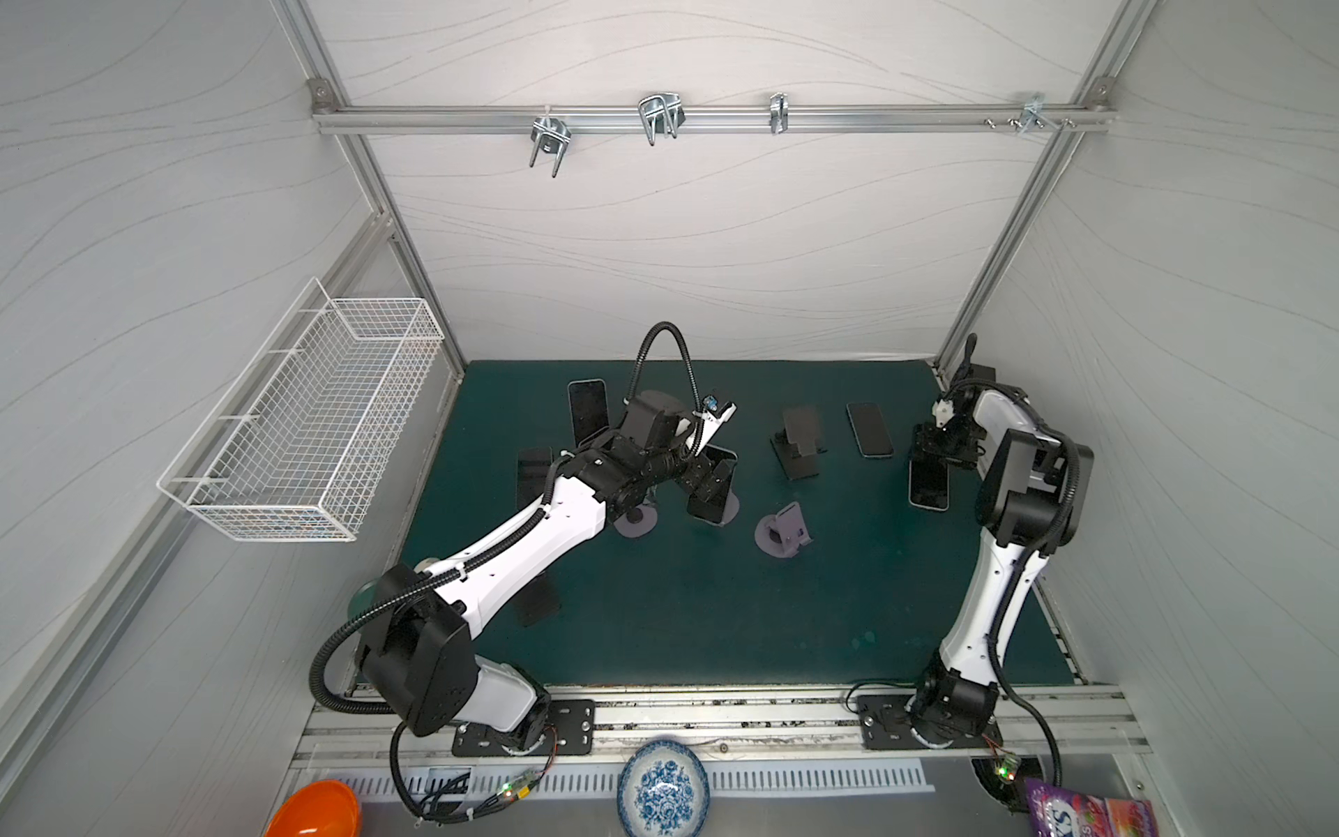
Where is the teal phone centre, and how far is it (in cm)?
(702, 501), 73.2 cm
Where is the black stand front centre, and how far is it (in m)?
(541, 598), 0.873 m
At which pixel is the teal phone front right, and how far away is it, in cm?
(870, 427), 111.9 cm
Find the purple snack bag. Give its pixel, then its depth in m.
(1054, 811), 0.665 m
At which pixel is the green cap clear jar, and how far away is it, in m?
(363, 595), 0.774 m
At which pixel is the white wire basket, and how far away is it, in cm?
(298, 448), 69.3 cm
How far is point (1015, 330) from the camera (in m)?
1.014
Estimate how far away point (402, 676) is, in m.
0.431
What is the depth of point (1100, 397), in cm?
81.6
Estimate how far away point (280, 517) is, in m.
0.562
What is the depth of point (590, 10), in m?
0.744
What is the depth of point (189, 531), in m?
0.552
